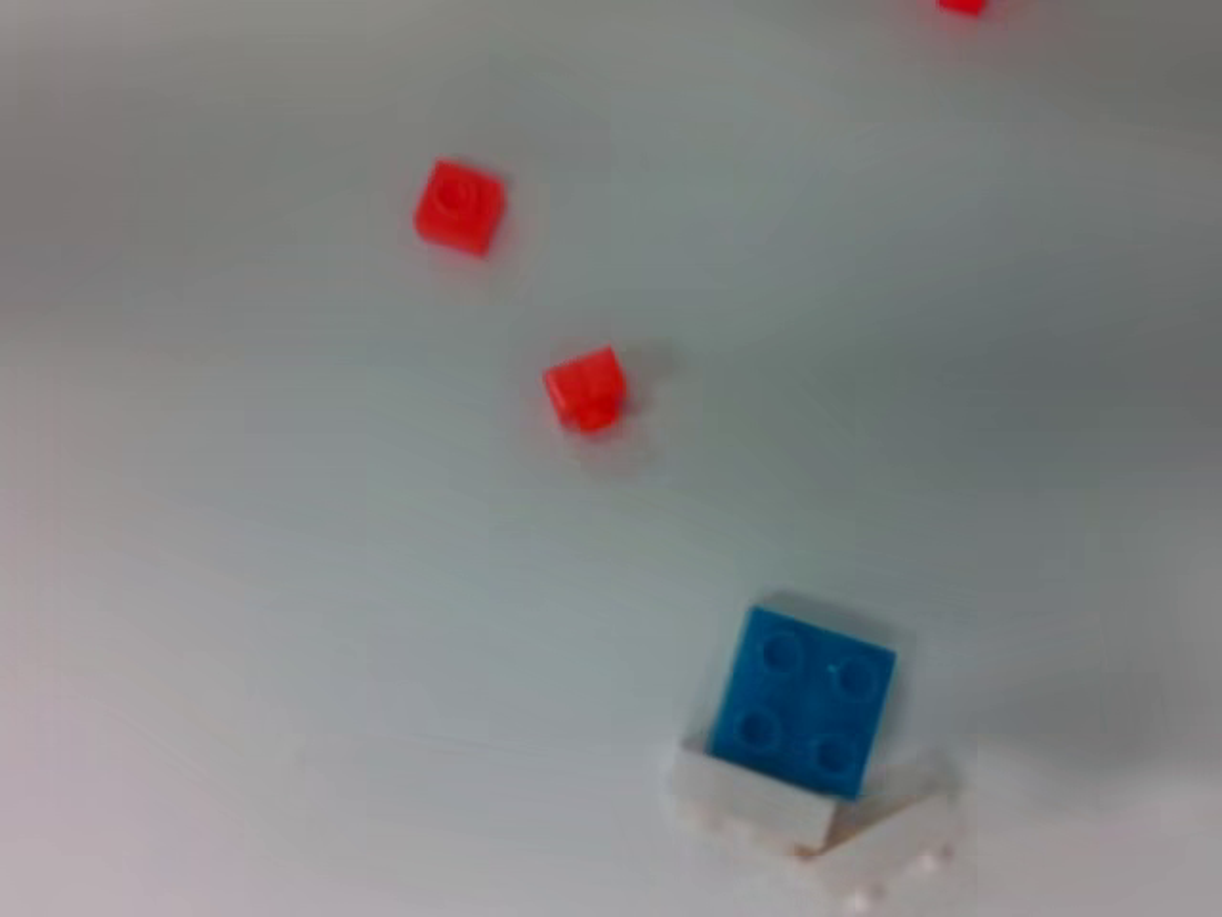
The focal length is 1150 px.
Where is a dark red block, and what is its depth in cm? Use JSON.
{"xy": [461, 209], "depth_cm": 25.9}
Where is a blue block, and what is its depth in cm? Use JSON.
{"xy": [808, 686], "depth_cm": 23.7}
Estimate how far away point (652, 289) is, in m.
0.264
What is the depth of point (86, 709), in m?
0.244
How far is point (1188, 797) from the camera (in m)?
0.242
